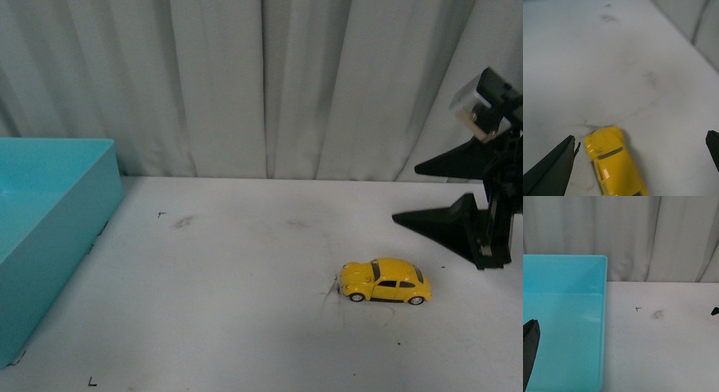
[request] The teal box seen at x=564, y=341: still ahead of the fingertips after they advance 6 inches in the direction they face?
A. No
B. Yes
[reply] B.
[request] The teal box seen at x=564, y=341 left of the gripper?
A. Yes
B. No
[reply] A.
